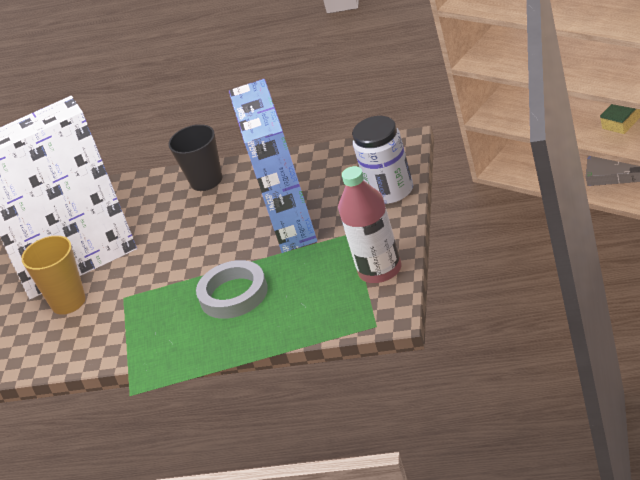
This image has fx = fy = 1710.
how about the jar at (382,157), is it farther than 6m from the camera
=> No
how about the point at (483,423), is it farther than 1.7m from the camera
=> Yes
how about the cup at (197,156), is it farther than 1m from the camera
=> Yes
how about the box at (58,191), is it farther than 1.4m from the camera
=> Yes
how about the bottle at (368,229), is it farther than 2m from the camera
=> Yes
how about the point at (207,141), is it farther than 1m from the camera
=> Yes
